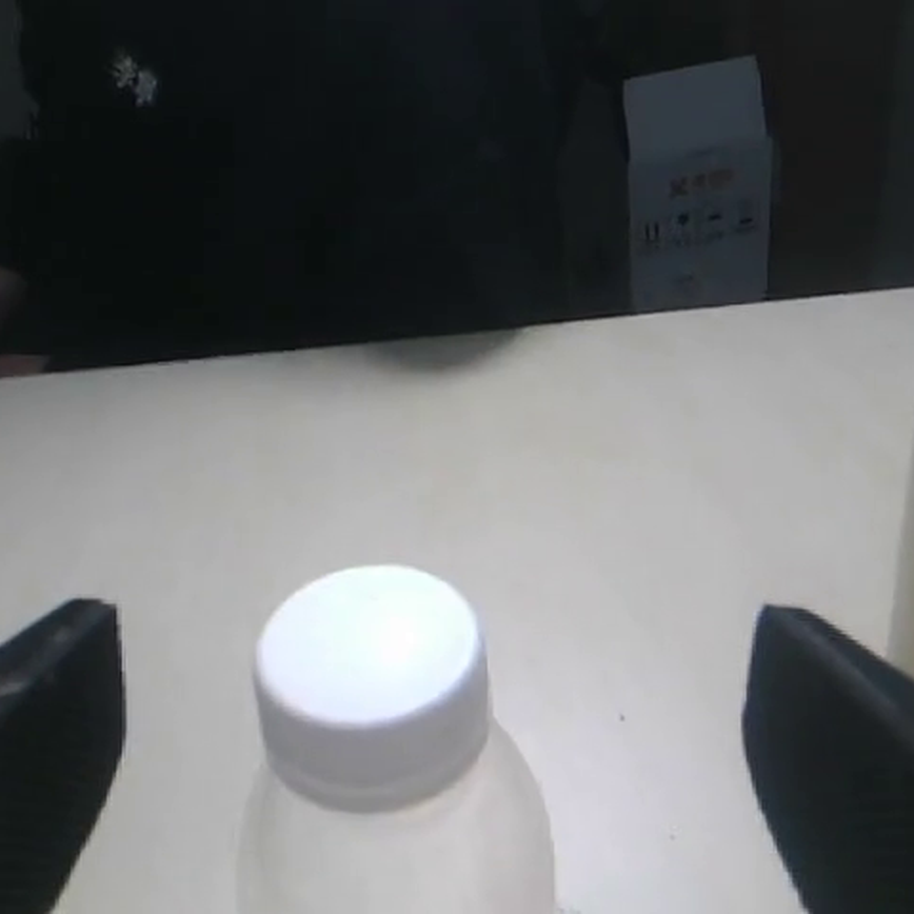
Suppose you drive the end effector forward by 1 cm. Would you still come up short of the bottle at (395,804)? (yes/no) Yes
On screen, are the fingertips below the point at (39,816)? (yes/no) No
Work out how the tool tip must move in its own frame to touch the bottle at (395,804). Left: 0.8 cm; down: 4.4 cm; forward: 2.4 cm
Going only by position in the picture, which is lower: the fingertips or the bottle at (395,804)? The bottle at (395,804)
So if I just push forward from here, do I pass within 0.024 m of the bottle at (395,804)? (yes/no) No
